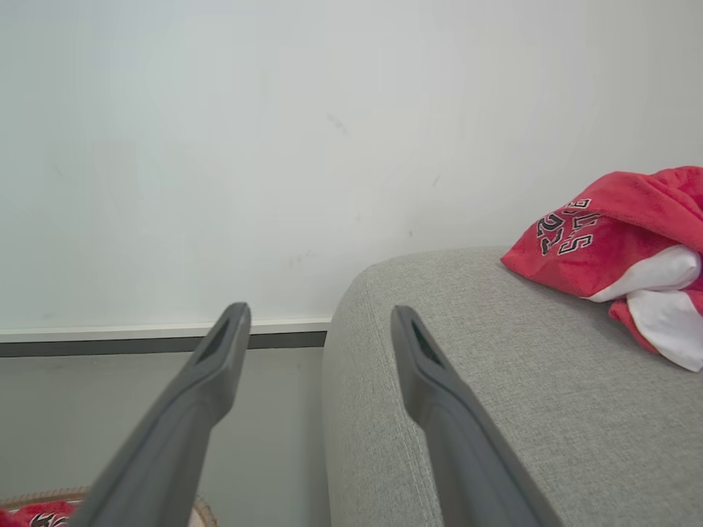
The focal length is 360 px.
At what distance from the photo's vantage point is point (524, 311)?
0.947 ft

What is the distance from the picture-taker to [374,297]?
1.147ft

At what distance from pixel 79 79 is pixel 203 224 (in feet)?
0.84

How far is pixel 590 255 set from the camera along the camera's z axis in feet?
0.89

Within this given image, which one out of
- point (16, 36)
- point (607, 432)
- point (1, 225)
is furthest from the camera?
point (1, 225)

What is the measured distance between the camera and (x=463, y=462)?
62 millimetres

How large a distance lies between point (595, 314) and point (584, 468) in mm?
134

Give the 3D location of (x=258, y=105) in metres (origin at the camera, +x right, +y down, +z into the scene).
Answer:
(-0.136, -0.228, 0.522)

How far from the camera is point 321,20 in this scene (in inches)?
19.17

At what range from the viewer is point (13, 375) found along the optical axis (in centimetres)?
61.6

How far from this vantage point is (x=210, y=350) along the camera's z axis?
0.09m

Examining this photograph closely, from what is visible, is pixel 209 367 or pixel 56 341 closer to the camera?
pixel 209 367

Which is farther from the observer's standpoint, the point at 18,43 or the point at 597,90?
the point at 597,90

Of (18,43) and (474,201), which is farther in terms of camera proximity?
(474,201)

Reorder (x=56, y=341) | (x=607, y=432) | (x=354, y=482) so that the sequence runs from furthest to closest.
(x=56, y=341) → (x=354, y=482) → (x=607, y=432)

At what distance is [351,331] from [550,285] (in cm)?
17.4

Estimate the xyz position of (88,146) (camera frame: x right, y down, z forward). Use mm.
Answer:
(-393, -176, 509)

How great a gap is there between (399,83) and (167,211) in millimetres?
410

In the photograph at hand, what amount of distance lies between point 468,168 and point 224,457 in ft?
2.00

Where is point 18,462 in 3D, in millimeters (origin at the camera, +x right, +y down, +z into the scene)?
(-517, 309, 473)

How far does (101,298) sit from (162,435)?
0.72 meters

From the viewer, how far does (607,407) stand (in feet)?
0.68

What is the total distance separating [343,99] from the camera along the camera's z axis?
536 millimetres
